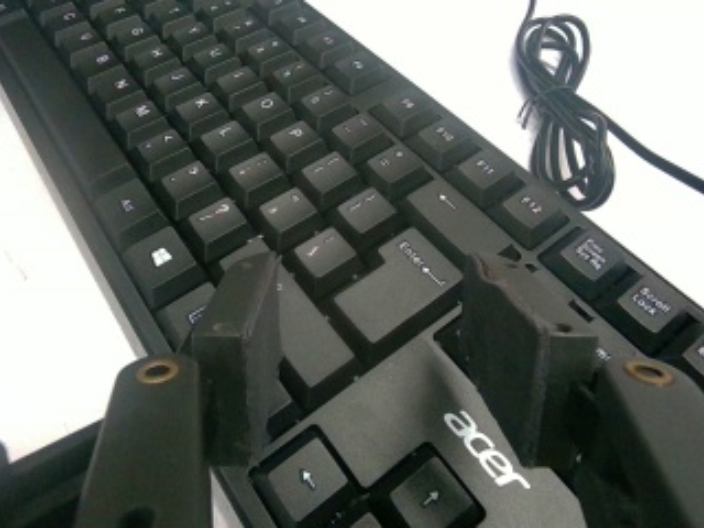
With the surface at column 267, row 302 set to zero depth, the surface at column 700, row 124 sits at 0.125 m.
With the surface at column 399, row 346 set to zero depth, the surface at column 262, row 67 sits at 0.054 m.
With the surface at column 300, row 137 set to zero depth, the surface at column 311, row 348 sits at -0.039 m.
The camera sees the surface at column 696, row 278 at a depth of 0.165 m.
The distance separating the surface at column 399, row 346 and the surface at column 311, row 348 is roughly 0.023 m.
